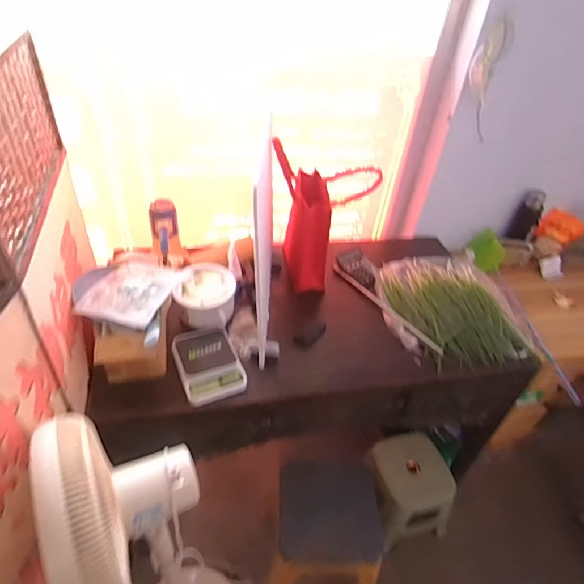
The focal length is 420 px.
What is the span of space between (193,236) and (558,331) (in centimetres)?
137.7

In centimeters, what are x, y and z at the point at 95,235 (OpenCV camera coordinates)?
(-70.8, -20.3, 153.0)

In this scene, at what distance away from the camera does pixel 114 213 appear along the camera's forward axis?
1504 millimetres

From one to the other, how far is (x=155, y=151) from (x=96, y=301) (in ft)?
2.31

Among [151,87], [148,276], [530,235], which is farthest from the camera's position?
[530,235]

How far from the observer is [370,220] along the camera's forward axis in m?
1.66

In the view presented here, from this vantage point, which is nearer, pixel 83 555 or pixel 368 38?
pixel 83 555

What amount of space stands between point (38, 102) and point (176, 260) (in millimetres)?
542

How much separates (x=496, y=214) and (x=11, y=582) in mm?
1671

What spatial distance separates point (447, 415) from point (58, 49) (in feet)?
5.04

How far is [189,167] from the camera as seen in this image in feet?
4.85

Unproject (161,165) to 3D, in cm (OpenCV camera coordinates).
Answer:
(-44.2, -42.9, 144.2)

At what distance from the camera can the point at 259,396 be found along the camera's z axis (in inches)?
41.77

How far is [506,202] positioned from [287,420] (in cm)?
111.8

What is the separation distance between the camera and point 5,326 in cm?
62.7

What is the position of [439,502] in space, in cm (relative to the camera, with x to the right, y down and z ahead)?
(50.2, 71.8, 144.7)

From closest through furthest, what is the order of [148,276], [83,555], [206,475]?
[83,555] < [148,276] < [206,475]

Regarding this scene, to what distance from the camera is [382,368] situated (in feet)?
3.68

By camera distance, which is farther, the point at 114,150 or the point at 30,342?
the point at 114,150

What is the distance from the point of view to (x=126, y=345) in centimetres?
90.4

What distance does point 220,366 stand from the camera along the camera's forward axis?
3.447 feet

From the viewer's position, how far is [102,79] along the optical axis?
1255 millimetres

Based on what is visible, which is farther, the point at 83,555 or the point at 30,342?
the point at 30,342
